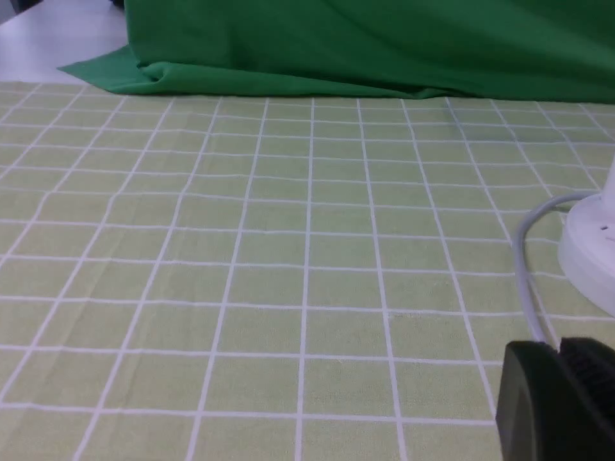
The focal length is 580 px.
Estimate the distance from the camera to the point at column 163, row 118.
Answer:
about 57.5 centimeters
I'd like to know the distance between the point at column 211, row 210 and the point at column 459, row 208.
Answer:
about 18.8 centimeters
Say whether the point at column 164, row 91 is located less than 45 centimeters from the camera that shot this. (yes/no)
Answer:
no
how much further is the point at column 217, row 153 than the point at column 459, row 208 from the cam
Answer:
about 7.6 centimeters
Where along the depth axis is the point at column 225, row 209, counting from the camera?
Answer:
about 43.6 centimeters
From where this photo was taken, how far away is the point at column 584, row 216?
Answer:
about 37.5 centimeters
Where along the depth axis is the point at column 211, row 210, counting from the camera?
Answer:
about 43.4 centimeters
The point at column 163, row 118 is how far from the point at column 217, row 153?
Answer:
about 9.6 centimeters
